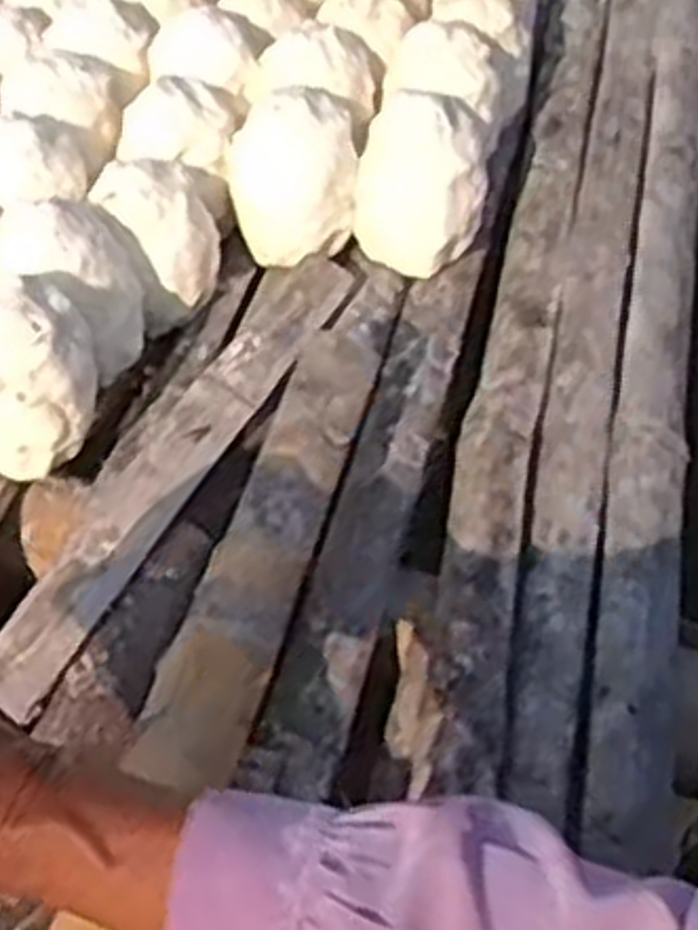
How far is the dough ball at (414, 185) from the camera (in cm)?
88.8
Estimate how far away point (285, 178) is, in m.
0.857
